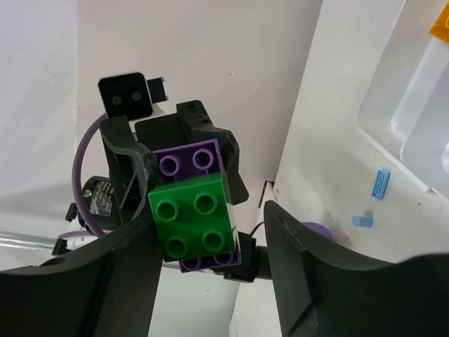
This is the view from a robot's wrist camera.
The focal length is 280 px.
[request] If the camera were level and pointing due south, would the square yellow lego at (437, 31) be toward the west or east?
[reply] West.
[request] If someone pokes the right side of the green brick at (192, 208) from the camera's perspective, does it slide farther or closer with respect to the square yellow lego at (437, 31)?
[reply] Farther.
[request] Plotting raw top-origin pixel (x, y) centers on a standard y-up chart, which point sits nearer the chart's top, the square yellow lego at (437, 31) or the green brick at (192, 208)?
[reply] The green brick.
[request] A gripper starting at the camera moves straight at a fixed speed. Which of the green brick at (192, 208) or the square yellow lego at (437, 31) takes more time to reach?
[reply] The square yellow lego.
